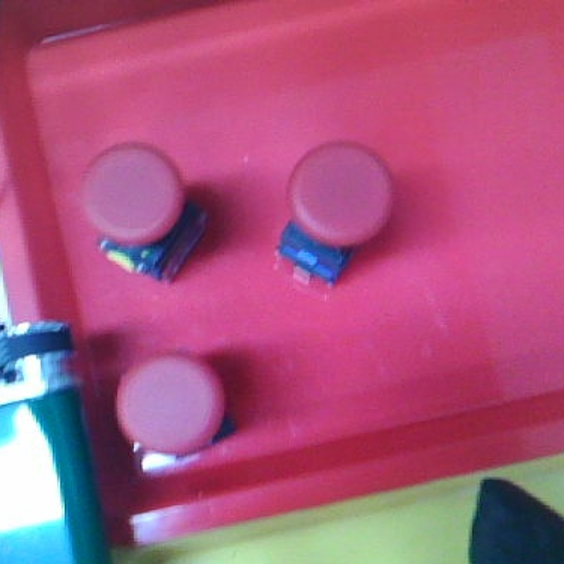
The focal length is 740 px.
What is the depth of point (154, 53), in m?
0.35
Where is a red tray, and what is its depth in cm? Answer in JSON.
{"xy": [519, 319], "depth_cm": 33.2}
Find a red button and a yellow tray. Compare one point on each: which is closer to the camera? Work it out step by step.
Red button: at (131, 181), depth: about 26.8 cm
Yellow tray: at (346, 563), depth: about 32.6 cm
Compare the depths: 26.8 < 32.6
Closer: red button
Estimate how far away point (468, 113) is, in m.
0.34
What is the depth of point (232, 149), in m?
0.35
